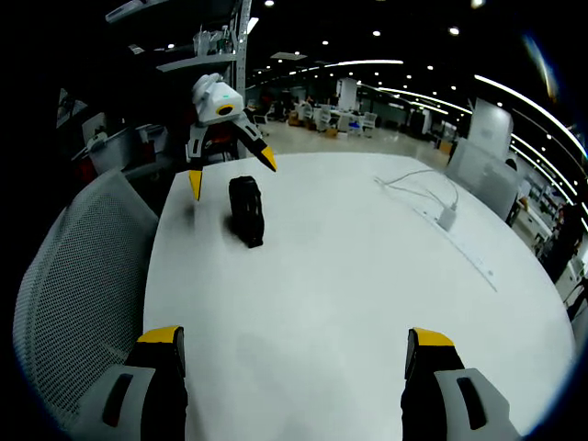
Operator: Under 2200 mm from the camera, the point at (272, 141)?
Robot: No
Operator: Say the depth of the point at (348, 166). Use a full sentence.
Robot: Along the camera's viewing axis, the point at (348, 166) is 549 mm out.
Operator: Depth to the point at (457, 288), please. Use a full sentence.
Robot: The range from the camera to the point at (457, 288) is 227 mm.
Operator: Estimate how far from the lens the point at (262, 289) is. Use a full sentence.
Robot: The depth of the point at (262, 289) is 231 mm.
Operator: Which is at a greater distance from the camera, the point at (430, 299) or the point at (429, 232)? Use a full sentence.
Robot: Comparing the point at (430, 299) with the point at (429, 232), the object at greater depth is the point at (429, 232).
